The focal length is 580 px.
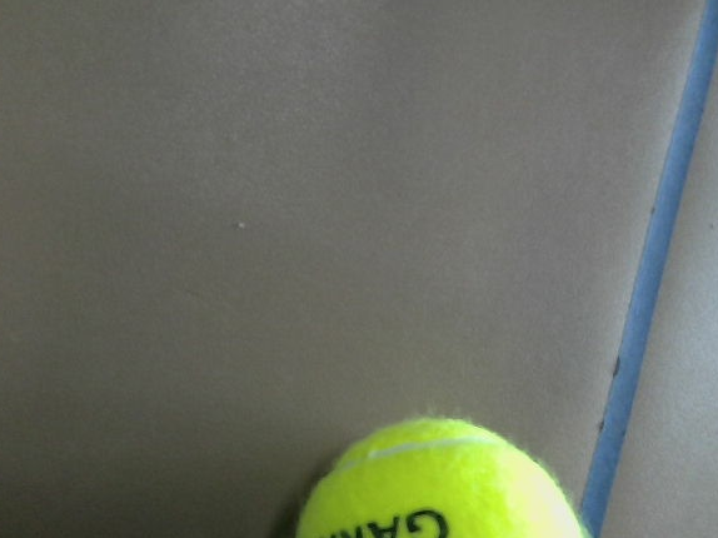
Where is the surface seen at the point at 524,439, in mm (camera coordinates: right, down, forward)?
(54, 55, 185)

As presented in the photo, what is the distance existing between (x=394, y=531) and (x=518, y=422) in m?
0.082

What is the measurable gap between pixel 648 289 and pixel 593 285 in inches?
0.90

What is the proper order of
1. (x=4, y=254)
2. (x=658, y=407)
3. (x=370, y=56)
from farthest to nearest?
(x=658, y=407) → (x=370, y=56) → (x=4, y=254)

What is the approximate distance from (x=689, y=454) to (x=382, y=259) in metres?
0.134

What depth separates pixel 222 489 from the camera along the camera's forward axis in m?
0.159

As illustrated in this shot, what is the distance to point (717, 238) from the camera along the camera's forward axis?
21.2 cm

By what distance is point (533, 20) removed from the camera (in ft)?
0.635

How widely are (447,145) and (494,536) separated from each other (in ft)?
0.377

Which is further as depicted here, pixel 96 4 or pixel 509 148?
pixel 509 148

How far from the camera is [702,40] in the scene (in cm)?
21.3

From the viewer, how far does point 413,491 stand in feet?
0.396

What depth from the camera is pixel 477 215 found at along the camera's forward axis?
0.606ft

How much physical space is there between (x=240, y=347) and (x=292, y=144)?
60 mm

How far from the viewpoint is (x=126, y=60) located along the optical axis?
157mm

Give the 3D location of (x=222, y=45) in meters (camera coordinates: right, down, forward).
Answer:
(-0.039, -0.063, 0.164)

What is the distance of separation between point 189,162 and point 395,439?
93 mm

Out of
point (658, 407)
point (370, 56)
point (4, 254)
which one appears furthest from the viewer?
point (658, 407)

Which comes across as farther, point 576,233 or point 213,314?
point 576,233

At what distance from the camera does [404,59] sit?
180mm

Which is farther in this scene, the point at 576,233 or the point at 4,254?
the point at 576,233

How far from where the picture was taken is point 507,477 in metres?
0.123

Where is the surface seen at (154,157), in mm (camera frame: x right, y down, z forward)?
(-56, -30, 158)
